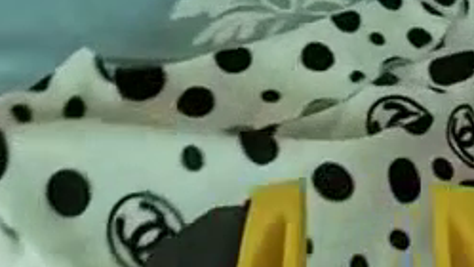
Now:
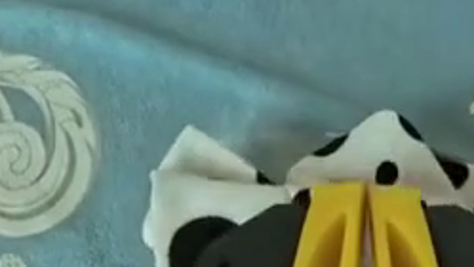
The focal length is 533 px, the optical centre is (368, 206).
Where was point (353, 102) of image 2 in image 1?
[63, 48]
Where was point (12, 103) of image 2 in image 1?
out of view
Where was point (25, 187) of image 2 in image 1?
out of view
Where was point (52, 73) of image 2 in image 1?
out of view
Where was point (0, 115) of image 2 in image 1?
out of view
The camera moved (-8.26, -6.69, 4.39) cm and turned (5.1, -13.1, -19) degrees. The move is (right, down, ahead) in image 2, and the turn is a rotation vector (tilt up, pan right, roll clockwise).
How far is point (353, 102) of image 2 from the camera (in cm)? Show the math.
Match in image 1: (63, 48)
Lens distortion: too large to triangulate
Depth ≈ 33.8 cm
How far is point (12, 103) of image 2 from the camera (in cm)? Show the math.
Match in image 1: out of view, so can't triangulate
Depth ≈ 28.1 cm
